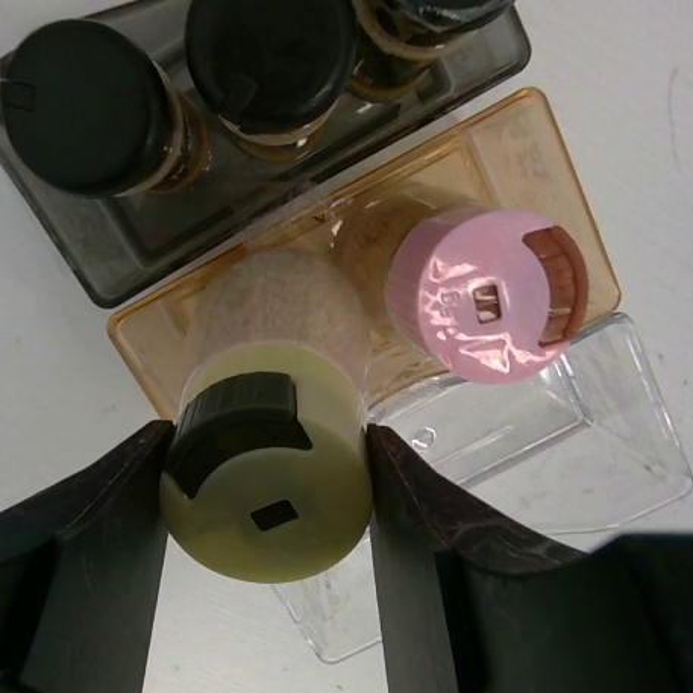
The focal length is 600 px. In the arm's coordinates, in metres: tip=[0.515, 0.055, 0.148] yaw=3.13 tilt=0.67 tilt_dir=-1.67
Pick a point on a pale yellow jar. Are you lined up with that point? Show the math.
Pale yellow jar: at (273, 523)
Going straight down, the gripper lands at: (270, 436)
Error right in the picture ~ 0.000 m
Error up in the picture ~ -0.011 m
Picture right, in the arm's axes = (cos(yaw), sin(yaw)) = (cos(3.13), sin(3.13)) = (-1.000, 0.012)
Picture up, in the arm's axes = (-sin(yaw), cos(yaw)) = (-0.012, -1.000)
Move = error right * picture right + error up * picture up = 0.000 * (-1.000, 0.012) + (-0.011) * (-0.012, -1.000) = (0.000, 0.011) m
Target = tip + move = (0.515, 0.055) + (0.000, 0.011) = (0.515, 0.066) m
Distance to move = sqrt(0.000**2 + 0.011**2) = 0.011 m
Lined up (within 0.02 m)? 0.011 < 0.02, so yes
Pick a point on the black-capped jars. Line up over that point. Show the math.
Black-capped jars: at (84, 106)
Going straight down, the gripper lands at: (270, 436)
Error right in the picture ~ -0.044 m
Error up in the picture ~ 0.079 m
Picture right, in the arm's axes = (cos(yaw), sin(yaw)) = (cos(3.13), sin(3.13)) = (-1.000, 0.012)
Picture up, in the arm's axes = (-sin(yaw), cos(yaw)) = (-0.012, -1.000)
Move = error right * picture right + error up * picture up = -0.044 * (-1.000, 0.012) + 0.079 * (-0.012, -1.000) = (0.043, -0.080) m
Target = tip + move = (0.515, 0.055) + (0.043, -0.080) = (0.558, -0.025) m
Distance to move = sqrt(0.043**2 + (-0.080)**2) = 0.091 m
Lined up to begin with (within 0.02 m)? 0.091 >= 0.02, so no
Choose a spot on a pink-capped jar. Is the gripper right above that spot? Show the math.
Pink-capped jar: at (486, 296)
Going straight down, the gripper lands at: (270, 436)
Error right in the picture ~ 0.057 m
Error up in the picture ~ 0.034 m
Picture right, in the arm's axes = (cos(yaw), sin(yaw)) = (cos(3.13), sin(3.13)) = (-1.000, 0.012)
Picture up, in the arm's axes = (-sin(yaw), cos(yaw)) = (-0.012, -1.000)
Move = error right * picture right + error up * picture up = 0.057 * (-1.000, 0.012) + 0.034 * (-0.012, -1.000) = (-0.057, -0.033) m
Target = tip + move = (0.515, 0.055) + (-0.057, -0.033) = (0.458, 0.022) m
Distance to move = sqrt((-0.057)**2 + (-0.033)**2) = 0.066 m
Lined up (within 0.02 m)? 0.066 >= 0.02, so no
